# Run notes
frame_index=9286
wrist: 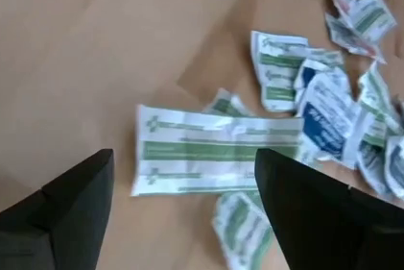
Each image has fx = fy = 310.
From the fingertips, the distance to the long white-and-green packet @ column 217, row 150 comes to 38 millimeters.
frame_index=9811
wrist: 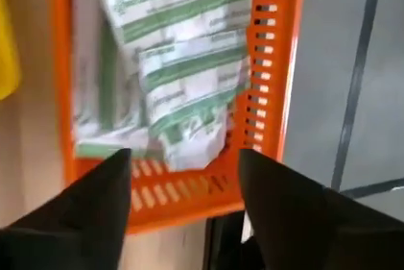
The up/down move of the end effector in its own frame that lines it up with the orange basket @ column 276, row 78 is 13 millimeters up.
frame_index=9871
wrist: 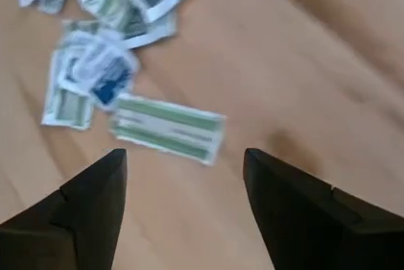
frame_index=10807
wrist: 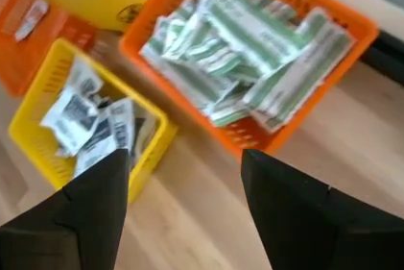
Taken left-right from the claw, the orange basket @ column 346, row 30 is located 106 millimeters to the right.
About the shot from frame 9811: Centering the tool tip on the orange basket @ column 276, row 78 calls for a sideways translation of 50 millimeters to the right.
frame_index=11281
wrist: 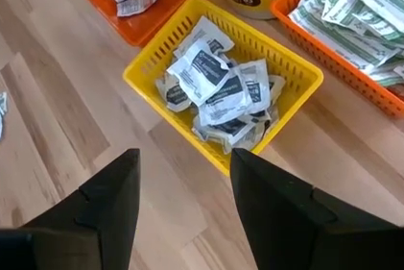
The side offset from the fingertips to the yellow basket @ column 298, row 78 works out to 113 millimeters to the right.
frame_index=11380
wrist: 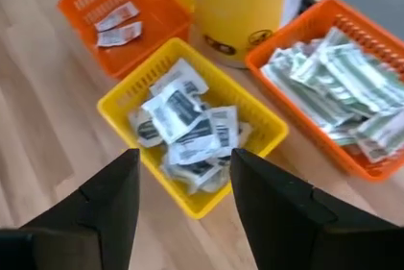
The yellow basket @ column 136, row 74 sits 328 millimeters from the camera.
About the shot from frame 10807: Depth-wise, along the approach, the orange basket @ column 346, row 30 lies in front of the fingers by 101 millimeters.
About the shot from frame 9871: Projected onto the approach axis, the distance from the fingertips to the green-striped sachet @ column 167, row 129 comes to 106 millimeters.
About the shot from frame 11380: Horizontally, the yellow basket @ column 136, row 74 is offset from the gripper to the left.
